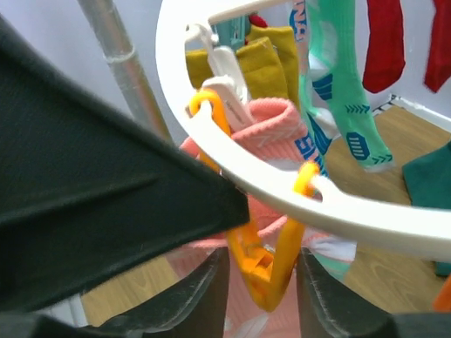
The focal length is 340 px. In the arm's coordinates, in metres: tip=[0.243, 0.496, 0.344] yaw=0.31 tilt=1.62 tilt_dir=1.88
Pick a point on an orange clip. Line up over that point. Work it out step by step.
Orange clip: pixel (266, 270)
Where the gripper would land: (261, 256)
Offset right in the picture: about 0.004 m
Offset up in the picture: about -0.016 m
Picture right, in the arm's axes = (cos(yaw), sin(yaw)) = (cos(0.31), sin(0.31)) = (0.952, 0.305)
Picture up, in the arm's axes = (-sin(yaw), cos(yaw)) = (-0.305, 0.952)
Move = offset right * picture right + offset up * picture up = 0.004 * (0.952, 0.305) + (-0.016) * (-0.305, 0.952) = (0.009, -0.014) m
Target = tip + move = (0.243, 0.496) + (0.009, -0.014) = (0.252, 0.482) m
Distance to move = sqrt(0.009^2 + (-0.014)^2) = 0.017 m
Lined up already (within 0.02 m)? 0.017 < 0.02, so yes
